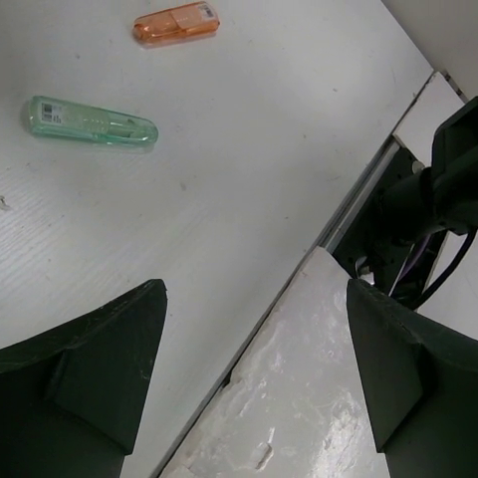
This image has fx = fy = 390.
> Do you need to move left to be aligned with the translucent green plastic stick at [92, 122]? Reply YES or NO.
YES
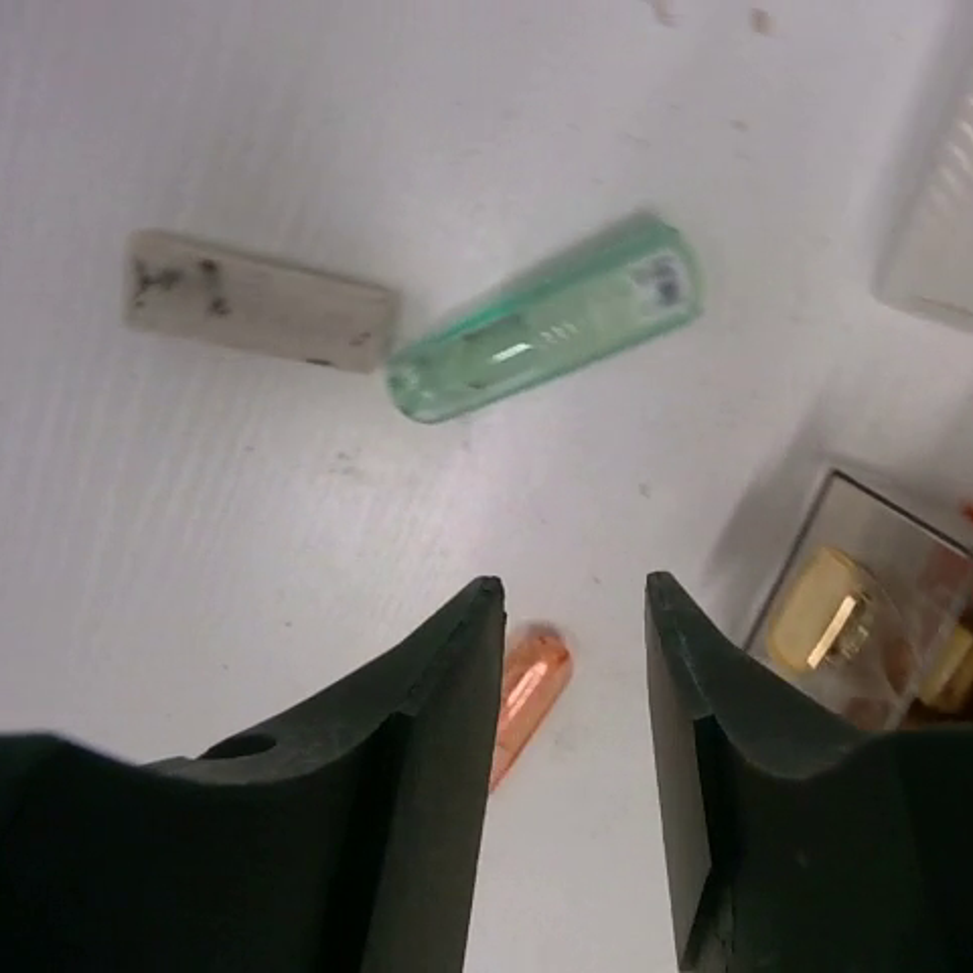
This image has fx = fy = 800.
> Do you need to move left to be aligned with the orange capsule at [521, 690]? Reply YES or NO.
YES
